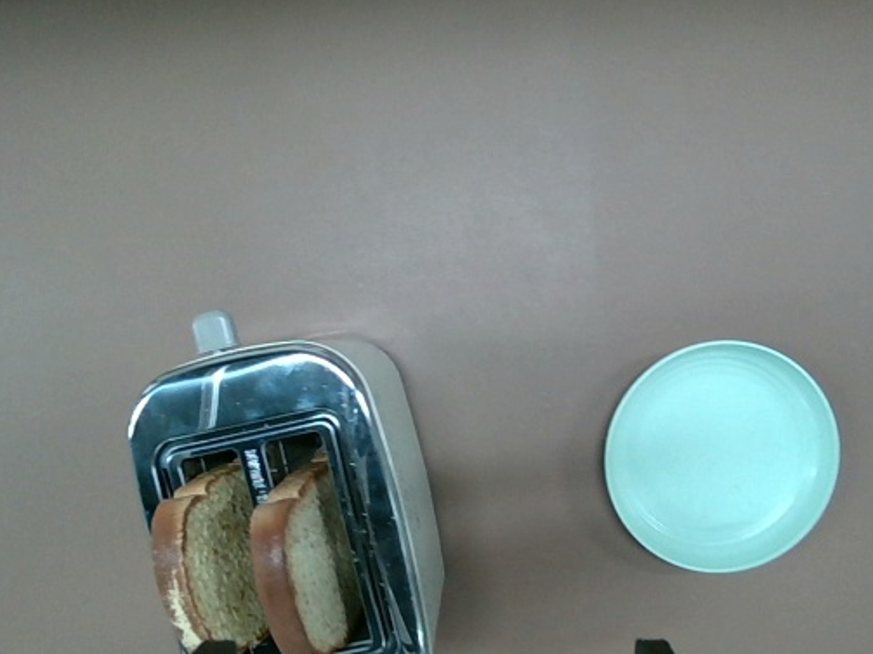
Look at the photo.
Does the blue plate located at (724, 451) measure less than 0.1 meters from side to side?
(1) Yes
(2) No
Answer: 2
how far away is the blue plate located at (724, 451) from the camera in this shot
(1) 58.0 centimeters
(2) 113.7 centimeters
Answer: 1
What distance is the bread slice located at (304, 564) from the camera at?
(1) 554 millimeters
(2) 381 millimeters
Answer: 2
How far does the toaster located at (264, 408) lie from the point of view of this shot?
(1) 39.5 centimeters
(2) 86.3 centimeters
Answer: 1
